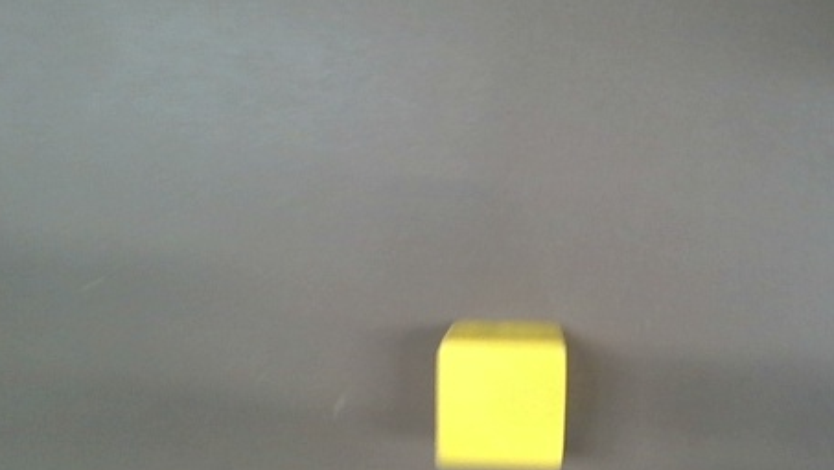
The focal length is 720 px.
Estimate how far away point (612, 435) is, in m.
0.324
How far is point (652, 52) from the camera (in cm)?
30.4
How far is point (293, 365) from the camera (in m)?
0.331
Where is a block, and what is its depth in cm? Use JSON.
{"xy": [498, 371], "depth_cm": 27.1}
